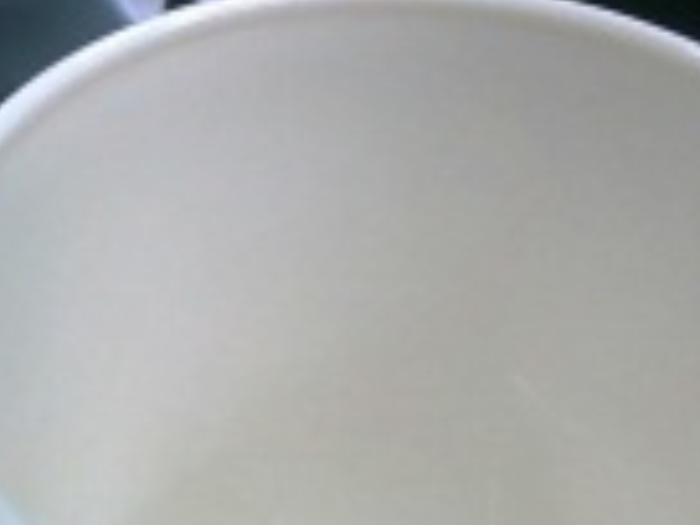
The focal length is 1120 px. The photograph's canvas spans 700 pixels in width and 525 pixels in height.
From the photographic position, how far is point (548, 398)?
121mm

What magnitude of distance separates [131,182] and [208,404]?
34mm

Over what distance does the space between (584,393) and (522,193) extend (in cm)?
2.3

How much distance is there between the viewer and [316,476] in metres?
0.137

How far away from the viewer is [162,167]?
0.096 meters

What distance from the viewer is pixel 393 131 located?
0.104 meters

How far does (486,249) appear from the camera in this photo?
4.50 inches

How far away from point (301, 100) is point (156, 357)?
0.030m

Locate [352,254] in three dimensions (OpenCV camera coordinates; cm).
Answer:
(0.0, -0.1, 11.6)

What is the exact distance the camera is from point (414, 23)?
0.097 meters

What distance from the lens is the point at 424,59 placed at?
99mm

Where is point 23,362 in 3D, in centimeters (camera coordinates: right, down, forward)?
(-2.7, 0.8, 9.0)

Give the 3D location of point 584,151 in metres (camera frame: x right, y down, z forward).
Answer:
(0.021, -0.010, 0.101)

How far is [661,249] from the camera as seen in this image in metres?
0.100

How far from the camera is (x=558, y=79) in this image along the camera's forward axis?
0.323ft

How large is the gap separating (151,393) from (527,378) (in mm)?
40
